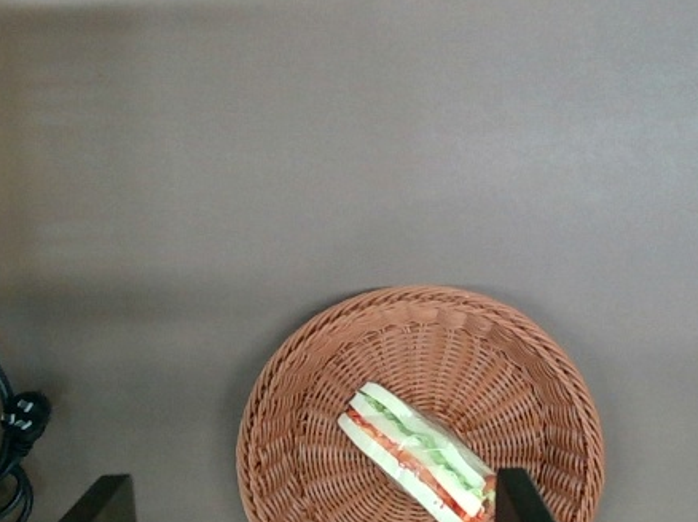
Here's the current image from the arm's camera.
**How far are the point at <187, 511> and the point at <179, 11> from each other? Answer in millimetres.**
Approximately 435 mm.

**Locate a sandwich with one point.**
<418, 457>

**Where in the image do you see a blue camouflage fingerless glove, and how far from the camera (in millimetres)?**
I can't tell, because I don't see any blue camouflage fingerless glove.

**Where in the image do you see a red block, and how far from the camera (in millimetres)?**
I can't tell, because I don't see any red block.

